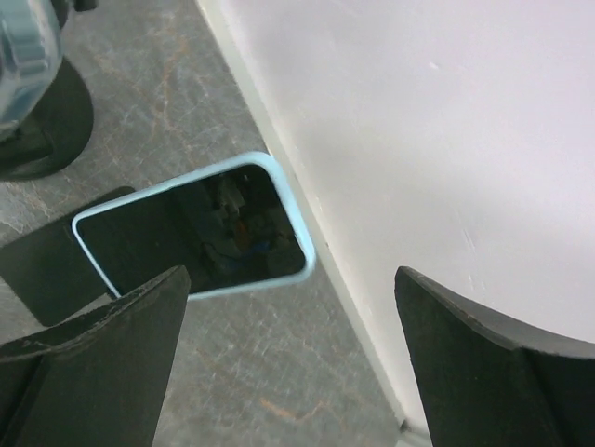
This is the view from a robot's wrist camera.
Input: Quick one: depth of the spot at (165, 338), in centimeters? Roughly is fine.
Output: about 12 centimeters
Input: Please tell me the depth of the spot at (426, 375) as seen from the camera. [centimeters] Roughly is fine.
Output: about 12 centimeters
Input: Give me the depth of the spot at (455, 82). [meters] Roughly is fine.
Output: about 0.29 meters
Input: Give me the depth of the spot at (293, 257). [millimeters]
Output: about 197 millimeters
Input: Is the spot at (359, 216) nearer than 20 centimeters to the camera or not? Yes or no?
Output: no
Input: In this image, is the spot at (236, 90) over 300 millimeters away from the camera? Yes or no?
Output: yes
